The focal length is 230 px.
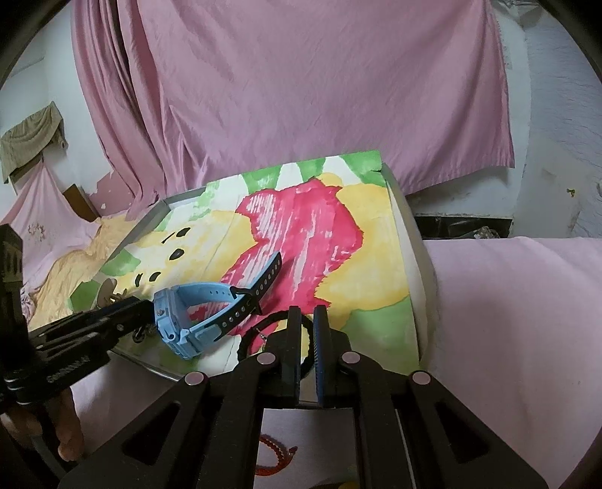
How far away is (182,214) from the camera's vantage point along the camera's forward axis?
0.32 m

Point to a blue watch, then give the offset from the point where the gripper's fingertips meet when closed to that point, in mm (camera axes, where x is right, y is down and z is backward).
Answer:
(188, 320), offset (-85, 13, -21)

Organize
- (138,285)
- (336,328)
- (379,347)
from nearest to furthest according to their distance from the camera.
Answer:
(379,347), (336,328), (138,285)

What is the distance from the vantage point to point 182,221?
1.000ft

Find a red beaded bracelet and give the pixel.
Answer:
[275, 455]

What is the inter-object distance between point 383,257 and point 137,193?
1875mm

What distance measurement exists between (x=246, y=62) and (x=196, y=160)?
436mm

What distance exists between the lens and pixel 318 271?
18.5 centimetres

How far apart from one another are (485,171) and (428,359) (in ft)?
3.77

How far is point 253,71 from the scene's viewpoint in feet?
2.10

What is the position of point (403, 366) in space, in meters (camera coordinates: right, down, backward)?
(0.053, 0.059, -0.103)

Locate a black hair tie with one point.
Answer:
(260,331)

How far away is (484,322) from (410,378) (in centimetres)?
10.0

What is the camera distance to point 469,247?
0.17m

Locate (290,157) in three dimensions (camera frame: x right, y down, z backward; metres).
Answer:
(-0.050, -0.369, -0.833)

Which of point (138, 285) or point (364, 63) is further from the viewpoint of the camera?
point (364, 63)

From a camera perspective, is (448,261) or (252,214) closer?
(448,261)

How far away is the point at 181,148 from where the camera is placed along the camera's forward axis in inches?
30.29

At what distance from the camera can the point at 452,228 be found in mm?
1042

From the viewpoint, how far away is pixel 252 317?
163mm
